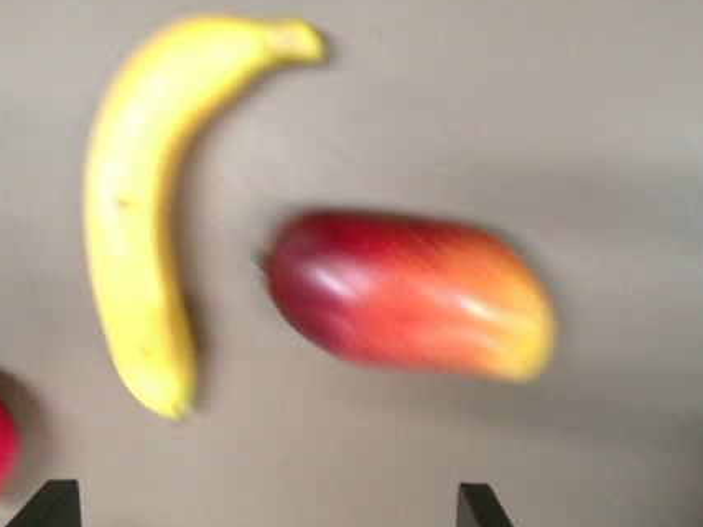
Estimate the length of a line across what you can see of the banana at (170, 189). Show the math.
True size ≈ 16.0 cm
Opposite edges: (109, 352), (235, 17)
Apparent size = √((235 − 109)² + (352 − 17)²) = 358 px
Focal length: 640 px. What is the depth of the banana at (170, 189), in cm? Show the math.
Distance from the camera = focal length × true size ÷ apparent size = 640 × 16.0 ÷ 358 = 28.6 cm
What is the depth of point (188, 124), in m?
0.28
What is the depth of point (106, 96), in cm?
30.9
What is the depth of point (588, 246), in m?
0.28
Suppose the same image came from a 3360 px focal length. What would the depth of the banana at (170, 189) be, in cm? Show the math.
Distance from the camera = focal length × true size ÷ apparent size = 3360 × 16.0 ÷ 358 = 150.2 cm
